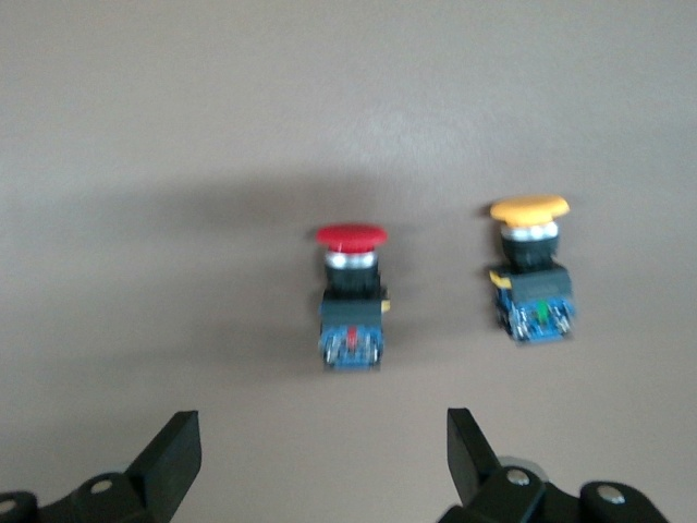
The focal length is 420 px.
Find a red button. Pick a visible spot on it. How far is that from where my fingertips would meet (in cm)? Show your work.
Where the fingertips would meet: at (323, 416), depth ≈ 16.4 cm
Red button: at (352, 239), depth ≈ 21.7 cm
Forward = object depth − fingertip depth = 21.7 − 16.4 = 5.3 cm
Right of the fingertips ≈ 1.1 cm
Down from the fingertips ≈ -7.2 cm
Straight-line distance = √(forward² + right² + down²) = √(5.3² + 1.1² + (-7.2)²) = 9.0 cm
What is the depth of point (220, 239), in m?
0.246
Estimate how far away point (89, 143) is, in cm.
23.4
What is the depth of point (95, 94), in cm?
22.9
